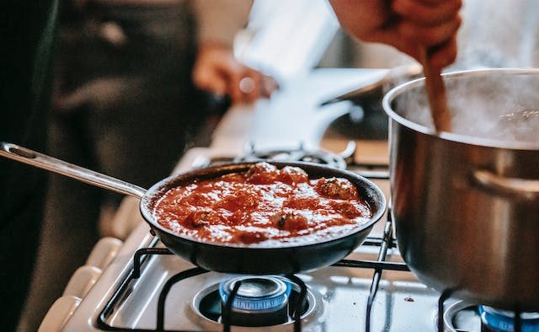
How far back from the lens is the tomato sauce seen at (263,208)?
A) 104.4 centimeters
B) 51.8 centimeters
A) 104.4 centimeters

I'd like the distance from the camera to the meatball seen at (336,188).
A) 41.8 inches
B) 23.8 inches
A) 41.8 inches

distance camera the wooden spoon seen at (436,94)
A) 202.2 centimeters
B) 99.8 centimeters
B) 99.8 centimeters

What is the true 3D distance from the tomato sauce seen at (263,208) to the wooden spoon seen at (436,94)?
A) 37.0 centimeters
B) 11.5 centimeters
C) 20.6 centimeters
C) 20.6 centimeters

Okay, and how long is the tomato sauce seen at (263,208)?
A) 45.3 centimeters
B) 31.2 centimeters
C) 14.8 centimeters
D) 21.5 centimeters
D) 21.5 centimeters

